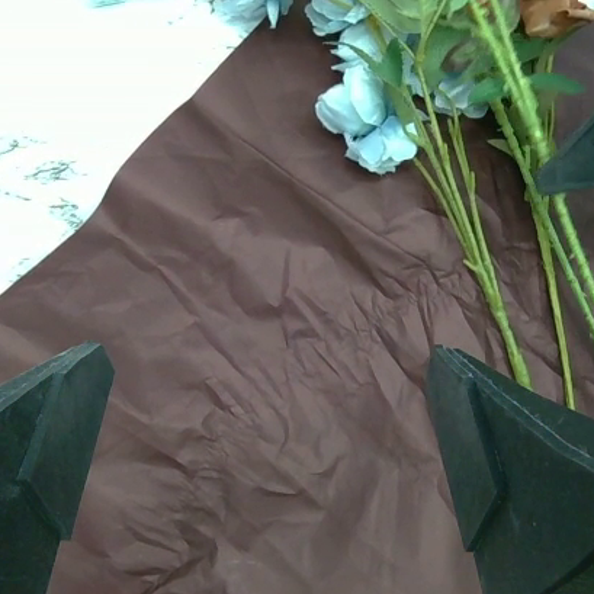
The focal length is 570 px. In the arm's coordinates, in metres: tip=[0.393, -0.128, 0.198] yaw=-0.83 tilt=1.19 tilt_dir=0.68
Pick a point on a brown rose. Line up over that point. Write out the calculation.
Brown rose: at (554, 12)
Where the gripper would land: (230, 417)
Error right in the image ≈ 0.175 m
Error up in the image ≈ 0.225 m
Image right, in the arm's axes = (cos(yaw), sin(yaw)) = (cos(-0.83), sin(-0.83)) = (0.675, -0.738)
Image up, in the arm's axes = (-sin(yaw), cos(yaw)) = (0.738, 0.675)
Move = error right × image right + error up × image up = 0.175 × (0.675, -0.738) + 0.225 × (0.738, 0.675) = (0.284, 0.023) m
New position = tip + move = (0.393, -0.128) + (0.284, 0.023) = (0.677, -0.105) m
Length of the move = √(0.284² + 0.023²) = 0.285 m
Lined up before moving (within 0.02 m)? 0.285 ≥ 0.02, so no
